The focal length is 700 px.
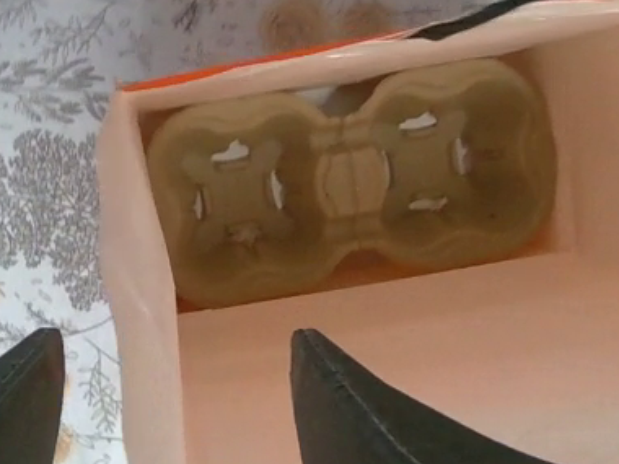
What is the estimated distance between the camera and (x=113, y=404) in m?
0.408

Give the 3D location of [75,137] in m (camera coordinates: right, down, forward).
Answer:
(-0.134, -0.054, 0.386)

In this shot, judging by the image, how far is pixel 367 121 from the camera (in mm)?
374

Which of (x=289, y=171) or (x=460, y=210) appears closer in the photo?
(x=289, y=171)

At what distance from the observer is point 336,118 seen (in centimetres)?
36.9

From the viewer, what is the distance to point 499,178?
0.410m

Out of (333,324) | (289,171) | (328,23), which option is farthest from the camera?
(328,23)

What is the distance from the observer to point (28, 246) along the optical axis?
15.25 inches

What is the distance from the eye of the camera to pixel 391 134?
15.18 inches

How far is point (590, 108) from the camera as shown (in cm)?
34.6

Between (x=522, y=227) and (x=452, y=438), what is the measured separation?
327mm

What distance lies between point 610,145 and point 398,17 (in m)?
0.142

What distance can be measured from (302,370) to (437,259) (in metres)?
0.273

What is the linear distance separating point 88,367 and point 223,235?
11.6cm

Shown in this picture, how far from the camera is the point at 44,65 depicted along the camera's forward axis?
37.8 centimetres

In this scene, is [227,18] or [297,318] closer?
[297,318]

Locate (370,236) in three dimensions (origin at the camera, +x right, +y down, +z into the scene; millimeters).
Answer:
(32, 3, 395)

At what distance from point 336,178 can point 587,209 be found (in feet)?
0.401

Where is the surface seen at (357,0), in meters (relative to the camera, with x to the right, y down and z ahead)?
(0.026, -0.131, 0.410)

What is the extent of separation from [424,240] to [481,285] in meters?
0.053

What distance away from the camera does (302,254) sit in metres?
0.393

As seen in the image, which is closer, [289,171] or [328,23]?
[289,171]

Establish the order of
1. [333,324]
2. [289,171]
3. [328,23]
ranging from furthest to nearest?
[328,23] → [289,171] → [333,324]
